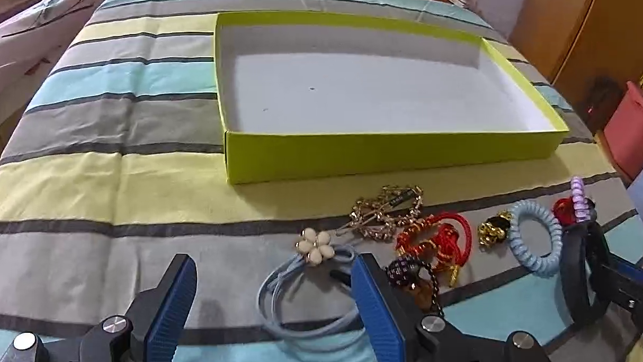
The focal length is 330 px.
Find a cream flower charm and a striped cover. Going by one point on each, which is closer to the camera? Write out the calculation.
Cream flower charm: pixel (315, 248), depth ≈ 13.6 cm
Striped cover: pixel (109, 178), depth ≈ 16.0 cm
Comparison: 13.6 < 16.0
Closer to the camera: cream flower charm
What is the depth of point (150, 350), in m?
0.068
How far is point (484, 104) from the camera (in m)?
0.248
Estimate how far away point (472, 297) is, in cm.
13.6
